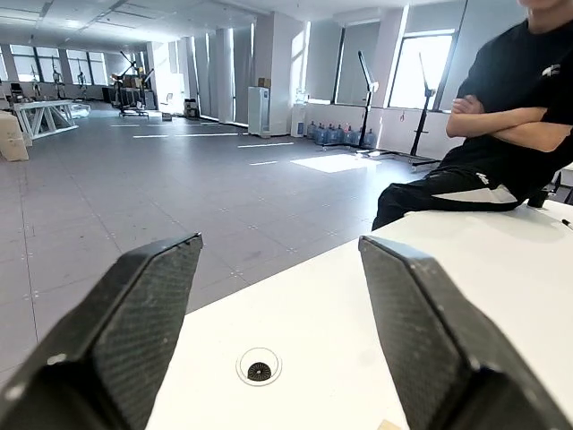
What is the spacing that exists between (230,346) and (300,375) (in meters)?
0.10

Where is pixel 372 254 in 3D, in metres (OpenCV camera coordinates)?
(0.028, 0.008, 0.088)

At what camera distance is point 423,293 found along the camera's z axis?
6.1cm

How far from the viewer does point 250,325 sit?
40.7cm

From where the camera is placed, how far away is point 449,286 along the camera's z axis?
0.204 feet

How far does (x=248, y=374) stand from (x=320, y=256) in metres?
0.31

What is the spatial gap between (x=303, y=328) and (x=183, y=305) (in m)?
0.35

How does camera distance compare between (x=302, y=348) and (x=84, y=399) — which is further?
(x=302, y=348)

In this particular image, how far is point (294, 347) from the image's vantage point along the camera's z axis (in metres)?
0.38

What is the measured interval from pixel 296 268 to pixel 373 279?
1.509ft

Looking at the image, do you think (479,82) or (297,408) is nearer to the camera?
(297,408)

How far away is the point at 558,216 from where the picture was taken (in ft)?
3.27

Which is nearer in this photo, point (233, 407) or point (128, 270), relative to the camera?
point (128, 270)

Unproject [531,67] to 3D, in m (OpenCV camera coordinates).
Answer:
(0.758, -0.498, 0.826)

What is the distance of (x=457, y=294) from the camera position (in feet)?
0.20

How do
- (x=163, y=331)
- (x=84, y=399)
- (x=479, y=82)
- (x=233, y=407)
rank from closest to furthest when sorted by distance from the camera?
(x=84, y=399), (x=163, y=331), (x=233, y=407), (x=479, y=82)

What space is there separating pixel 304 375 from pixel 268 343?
0.220 ft

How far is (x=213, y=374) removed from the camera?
33.2 centimetres

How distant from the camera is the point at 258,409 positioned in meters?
0.30

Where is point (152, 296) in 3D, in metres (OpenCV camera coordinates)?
(-0.033, 0.017, 0.067)

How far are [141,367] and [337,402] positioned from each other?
12.54 inches

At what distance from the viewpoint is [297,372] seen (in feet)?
1.13

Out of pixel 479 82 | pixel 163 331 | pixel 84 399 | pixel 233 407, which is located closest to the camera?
pixel 84 399
